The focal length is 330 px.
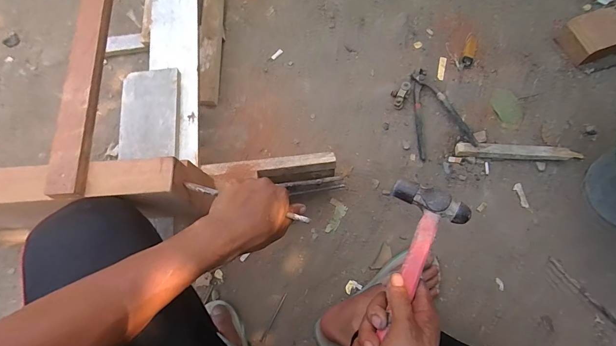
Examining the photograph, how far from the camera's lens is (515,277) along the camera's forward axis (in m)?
0.613

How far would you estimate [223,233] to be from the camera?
358 mm

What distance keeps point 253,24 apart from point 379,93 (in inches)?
13.91

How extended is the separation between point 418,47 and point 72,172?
0.711 meters

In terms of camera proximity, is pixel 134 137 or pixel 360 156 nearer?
pixel 134 137

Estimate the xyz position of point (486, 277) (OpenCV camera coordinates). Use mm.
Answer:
(349, 204, 619)

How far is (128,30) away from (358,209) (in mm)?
719

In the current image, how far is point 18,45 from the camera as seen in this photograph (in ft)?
2.807

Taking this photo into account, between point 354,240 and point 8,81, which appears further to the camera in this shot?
point 8,81

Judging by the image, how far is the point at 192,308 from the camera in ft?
1.386

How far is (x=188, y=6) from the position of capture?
26.60 inches

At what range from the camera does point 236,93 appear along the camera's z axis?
78.5 cm

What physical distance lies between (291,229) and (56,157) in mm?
398

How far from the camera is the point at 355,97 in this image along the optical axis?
0.758m

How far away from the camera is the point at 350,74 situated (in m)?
0.770

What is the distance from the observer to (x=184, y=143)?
1.948 ft

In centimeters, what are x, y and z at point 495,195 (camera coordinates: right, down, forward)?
(38.7, 4.7, 65.8)

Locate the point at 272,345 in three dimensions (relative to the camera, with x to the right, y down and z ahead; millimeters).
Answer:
(-66, 325, 620)

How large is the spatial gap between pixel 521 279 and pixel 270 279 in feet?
1.618

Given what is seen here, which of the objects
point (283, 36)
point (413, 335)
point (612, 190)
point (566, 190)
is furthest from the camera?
point (283, 36)

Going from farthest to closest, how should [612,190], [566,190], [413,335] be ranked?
1. [566,190]
2. [612,190]
3. [413,335]

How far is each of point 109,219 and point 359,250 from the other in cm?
44.2

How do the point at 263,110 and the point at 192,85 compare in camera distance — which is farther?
the point at 263,110
